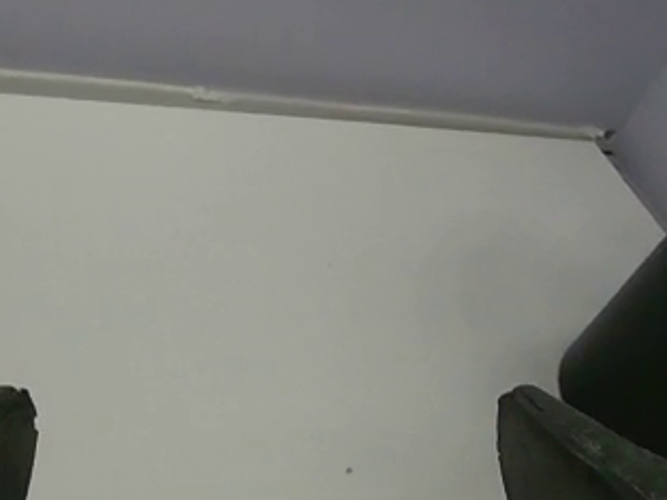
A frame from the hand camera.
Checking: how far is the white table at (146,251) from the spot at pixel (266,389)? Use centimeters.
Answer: 14.1 cm.
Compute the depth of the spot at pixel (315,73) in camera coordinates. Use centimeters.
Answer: 84.9 cm.
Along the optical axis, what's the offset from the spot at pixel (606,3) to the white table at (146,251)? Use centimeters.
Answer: -30.2 cm.
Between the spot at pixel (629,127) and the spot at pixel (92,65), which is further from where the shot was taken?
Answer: The spot at pixel (629,127).
